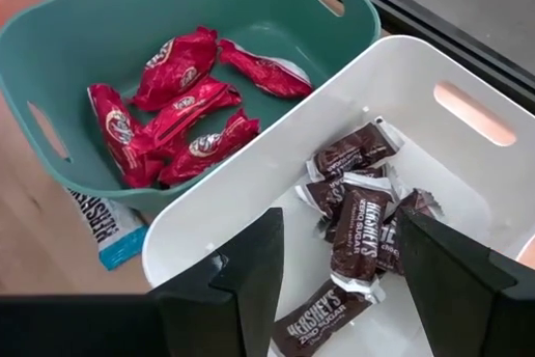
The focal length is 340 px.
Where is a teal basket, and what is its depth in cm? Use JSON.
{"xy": [83, 39], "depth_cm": 22.5}
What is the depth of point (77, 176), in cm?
16.8
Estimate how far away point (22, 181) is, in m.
0.235
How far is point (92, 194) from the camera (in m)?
0.152
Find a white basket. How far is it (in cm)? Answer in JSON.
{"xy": [504, 189], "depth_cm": 21.3}
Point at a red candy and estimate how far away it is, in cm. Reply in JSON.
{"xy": [279, 77], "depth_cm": 25.9}
